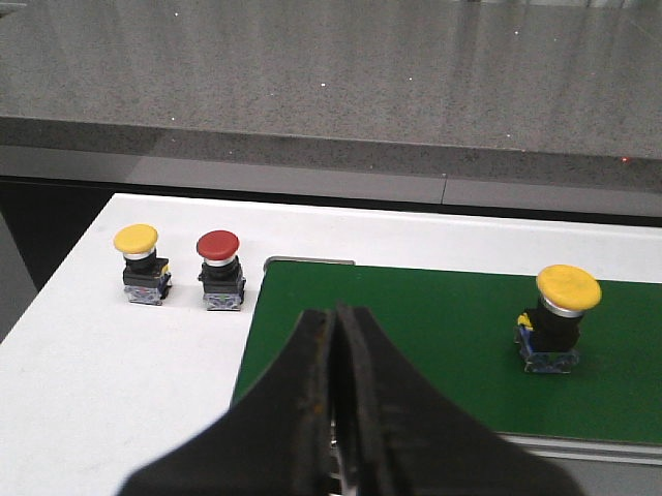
Check this for me: is the red button @ column 217, row 245 narrower than 0.058 m? True or false?
=> true
For moving the red button @ column 217, row 245 to the green conveyor belt @ column 449, row 320, state the direction in the image: up or down.
=> down
The yellow button @ column 569, row 286 is where the red button @ column 217, row 245 has to end up. Which way does it move, left or right?
=> right
Relative to the yellow button @ column 569, row 286, how far left/right, up/down and forward/back is the green conveyor belt @ column 449, row 320, using the camera's directions?
=> 0.067 m left, 0.033 m down and 0.055 m forward
